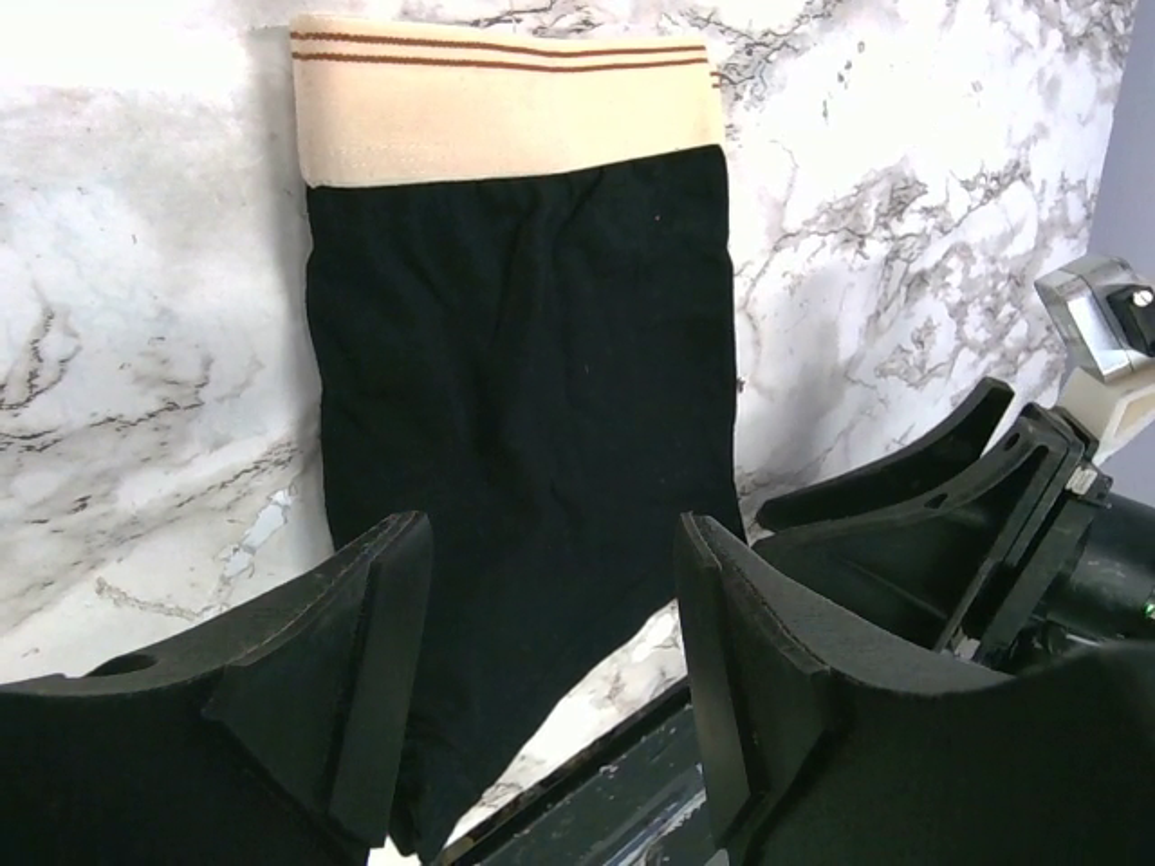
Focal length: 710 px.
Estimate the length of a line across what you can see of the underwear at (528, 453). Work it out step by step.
Physical size ≈ 22.8 cm
Opposite edges: (505, 35), (543, 721)
Size in pixels = √((543 - 505)² + (721 - 35)²) = 687 px
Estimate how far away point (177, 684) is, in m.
0.06
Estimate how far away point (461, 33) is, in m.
0.18
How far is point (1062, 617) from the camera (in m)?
0.27
